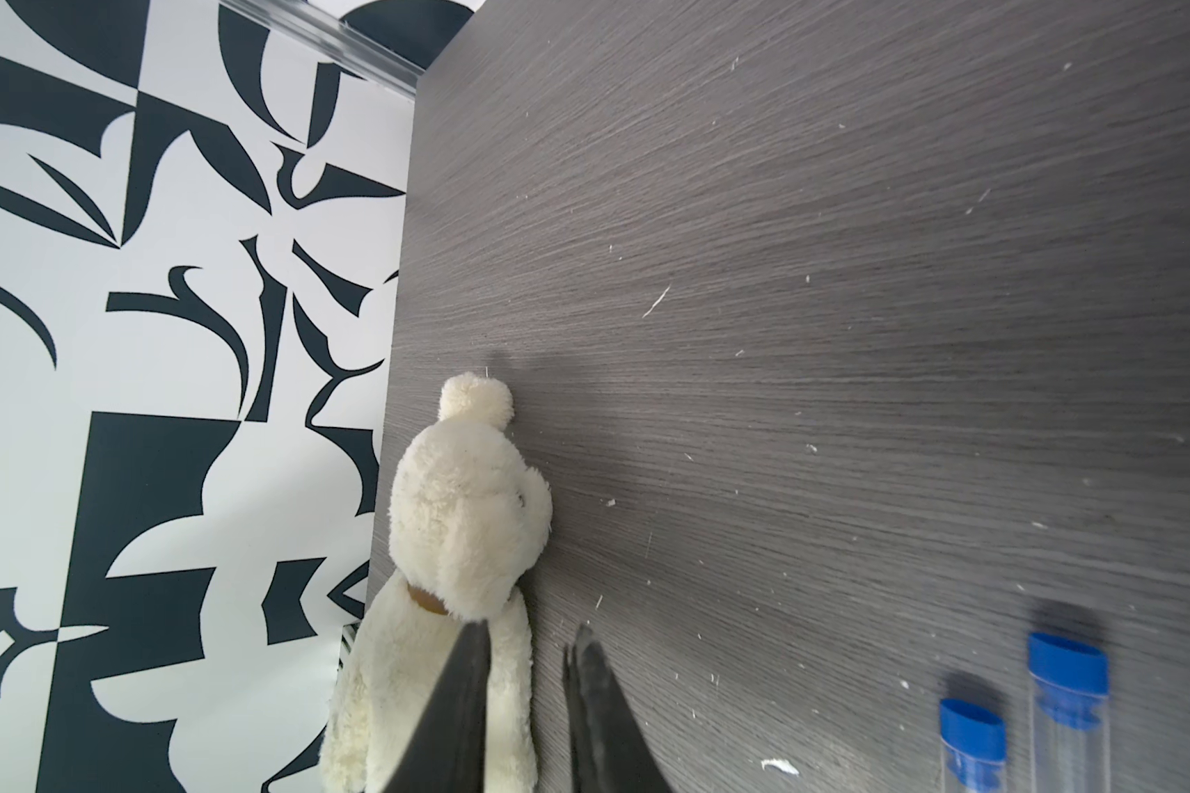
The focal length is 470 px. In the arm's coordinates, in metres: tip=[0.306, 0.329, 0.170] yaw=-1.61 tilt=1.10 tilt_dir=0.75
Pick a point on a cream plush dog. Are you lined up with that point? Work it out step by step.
Cream plush dog: pixel (470, 501)
Going straight down, the gripper lands at: (863, 573)
Gap right in the image ≈ -0.160 m
Gap up in the image ≈ 0.022 m
Image right, in the arm's axes = (cos(yaw), sin(yaw)) = (cos(-1.61), sin(-1.61)) = (-0.039, -0.999)
Image up, in the arm's axes = (-sin(yaw), cos(yaw)) = (0.999, -0.039)
Move = gap right · image right + gap up · image up = -0.160 · (-0.039, -0.999) + 0.022 · (0.999, -0.039) = (0.028, 0.159) m
Goal = tip + move = (0.306, 0.329) + (0.028, 0.159) = (0.334, 0.488) m
Distance to move = √(0.028² + 0.159²) = 0.161 m
Lined up (within 0.02 m)? 0.161 ≥ 0.02, so no
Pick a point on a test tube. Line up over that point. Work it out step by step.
Test tube: pixel (971, 727)
Going straight down, the gripper lands at: (863, 573)
Gap right in the image ≈ 0.029 m
Gap up in the image ≈ -0.039 m
Image right, in the arm's axes = (cos(yaw), sin(yaw)) = (cos(-1.61), sin(-1.61)) = (-0.039, -0.999)
Image up, in the arm's axes = (-sin(yaw), cos(yaw)) = (0.999, -0.039)
Move = gap right · image right + gap up · image up = 0.029 · (-0.039, -0.999) + (-0.039) · (0.999, -0.039) = (-0.040, -0.027) m
Goal = tip + move = (0.306, 0.329) + (-0.040, -0.027) = (0.266, 0.302) m
Distance to move = √((-0.040)² + (-0.027)²) = 0.048 m
Already lined up (within 0.02 m)? 0.048 ≥ 0.02, so no
